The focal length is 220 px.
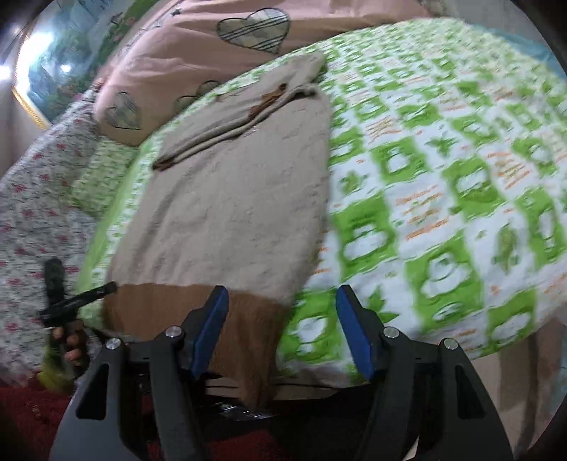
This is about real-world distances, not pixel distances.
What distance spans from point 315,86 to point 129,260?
0.40 m

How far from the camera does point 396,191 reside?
13.2 centimetres

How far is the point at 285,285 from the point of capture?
145 millimetres

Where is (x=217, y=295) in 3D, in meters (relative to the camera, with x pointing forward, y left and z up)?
(0.103, 0.032, -0.031)

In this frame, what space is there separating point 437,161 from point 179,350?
0.19m

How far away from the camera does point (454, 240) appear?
98 millimetres

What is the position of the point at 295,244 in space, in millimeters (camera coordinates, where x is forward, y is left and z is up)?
(155, -10, -7)

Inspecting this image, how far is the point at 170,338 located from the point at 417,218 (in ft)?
0.47

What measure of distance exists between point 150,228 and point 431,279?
359 mm

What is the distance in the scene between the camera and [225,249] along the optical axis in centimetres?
19.2

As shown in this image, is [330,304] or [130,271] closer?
[330,304]

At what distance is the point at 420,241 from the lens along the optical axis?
0.362ft

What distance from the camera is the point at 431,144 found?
13.1 cm

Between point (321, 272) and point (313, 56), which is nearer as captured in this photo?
point (321, 272)

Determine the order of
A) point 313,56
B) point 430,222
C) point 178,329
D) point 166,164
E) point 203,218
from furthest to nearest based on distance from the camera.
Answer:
point 166,164 → point 313,56 → point 203,218 → point 430,222 → point 178,329

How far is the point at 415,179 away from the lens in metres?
0.13

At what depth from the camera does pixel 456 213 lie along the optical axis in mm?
102
